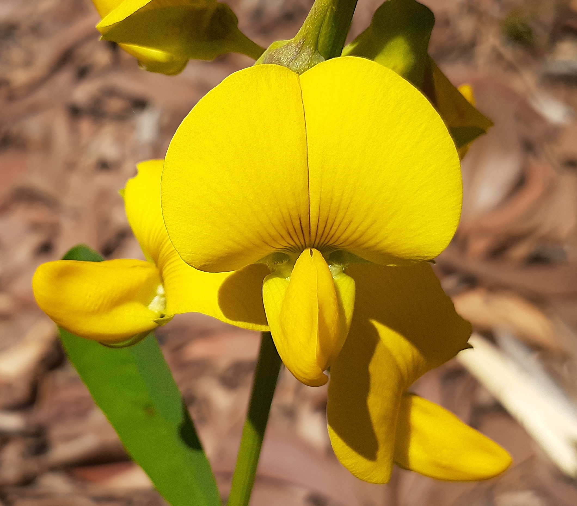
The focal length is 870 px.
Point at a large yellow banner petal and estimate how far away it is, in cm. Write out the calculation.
Location: (239, 172)
Edges: (213, 271), (267, 65)
Apparent span = √((267 − 213)² + (271 − 65)²) = 213 px
Physical span ≈ 1.8 cm
Depth = focal length × physical span ÷ apparent span = 870 × 1.8 ÷ 213 = 7.4 cm
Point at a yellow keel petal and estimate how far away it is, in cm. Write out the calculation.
Location: (307, 316)
Edges: (307, 249), (309, 384)
Apparent span = √((309 − 307)² + (384 − 249)²) = 135 px
Physical span ≈ 1.1 cm
Depth = focal length × physical span ÷ apparent span = 870 × 1.1 ÷ 135 = 7.1 cm
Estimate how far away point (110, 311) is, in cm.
8.7
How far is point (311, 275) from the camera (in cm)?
7.5
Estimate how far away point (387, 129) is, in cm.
7.1
